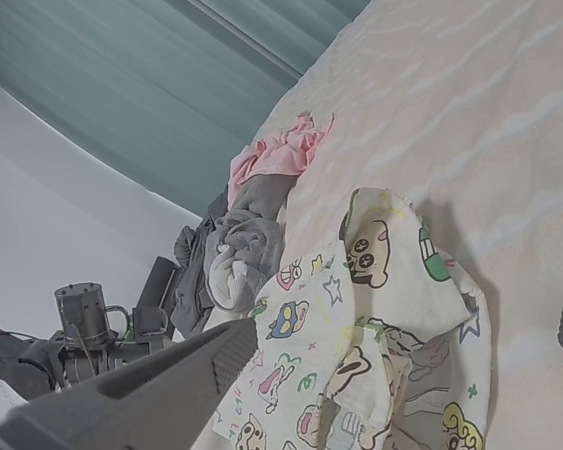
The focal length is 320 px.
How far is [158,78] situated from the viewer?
186.5 cm

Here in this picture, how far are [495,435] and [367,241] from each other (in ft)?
0.473

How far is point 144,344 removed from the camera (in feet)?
1.252

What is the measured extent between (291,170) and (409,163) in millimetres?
325

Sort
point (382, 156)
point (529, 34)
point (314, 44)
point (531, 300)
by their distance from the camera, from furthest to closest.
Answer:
point (314, 44) > point (382, 156) > point (529, 34) > point (531, 300)

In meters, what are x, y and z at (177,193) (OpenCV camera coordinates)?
(-0.847, -0.234, 2.683)

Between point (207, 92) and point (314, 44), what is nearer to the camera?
point (314, 44)

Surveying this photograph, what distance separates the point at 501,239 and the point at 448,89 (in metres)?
0.193

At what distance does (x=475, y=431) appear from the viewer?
13.8cm

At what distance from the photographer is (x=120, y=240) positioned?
2.564m

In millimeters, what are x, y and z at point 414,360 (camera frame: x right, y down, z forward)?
(81, 93, 196)

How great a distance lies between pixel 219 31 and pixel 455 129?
1638 mm

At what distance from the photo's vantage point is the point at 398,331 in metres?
0.184

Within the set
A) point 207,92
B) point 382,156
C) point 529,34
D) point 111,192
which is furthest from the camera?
point 111,192

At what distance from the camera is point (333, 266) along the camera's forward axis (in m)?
0.232

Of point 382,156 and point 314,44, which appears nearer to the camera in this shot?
point 382,156

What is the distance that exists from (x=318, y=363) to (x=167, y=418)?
15.6 cm

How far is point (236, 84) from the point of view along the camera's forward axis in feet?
5.777

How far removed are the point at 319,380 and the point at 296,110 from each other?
0.944 metres

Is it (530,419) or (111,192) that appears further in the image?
(111,192)

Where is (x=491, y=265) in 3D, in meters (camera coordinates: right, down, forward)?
(0.125, 0.030, 0.169)

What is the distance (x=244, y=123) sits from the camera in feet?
6.481

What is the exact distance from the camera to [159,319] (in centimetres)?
40.4
